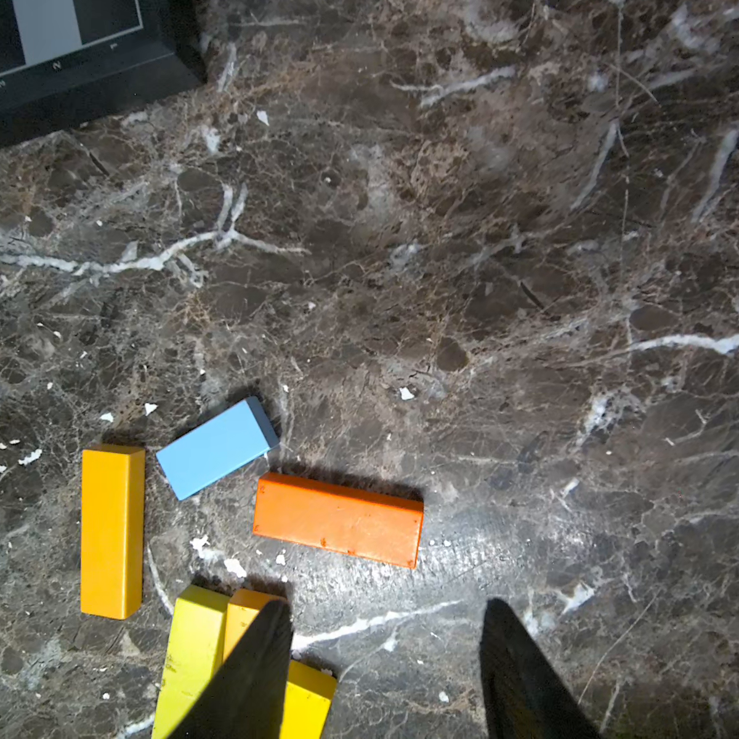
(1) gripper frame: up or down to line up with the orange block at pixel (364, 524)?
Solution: Down.
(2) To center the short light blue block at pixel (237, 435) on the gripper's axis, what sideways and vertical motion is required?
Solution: 7.8 cm to the left, 3.6 cm down.
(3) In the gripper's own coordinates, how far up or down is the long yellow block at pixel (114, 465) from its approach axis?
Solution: 5.7 cm down.
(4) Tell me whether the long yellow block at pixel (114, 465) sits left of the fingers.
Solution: Yes.
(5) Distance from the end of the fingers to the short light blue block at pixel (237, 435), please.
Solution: Around 14.9 cm.
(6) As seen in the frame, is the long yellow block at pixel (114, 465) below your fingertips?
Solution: No.
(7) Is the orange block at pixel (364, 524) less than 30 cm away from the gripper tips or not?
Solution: Yes.
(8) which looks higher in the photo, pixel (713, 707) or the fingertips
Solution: The fingertips.
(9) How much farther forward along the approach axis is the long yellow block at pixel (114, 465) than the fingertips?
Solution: Around 12.3 cm.
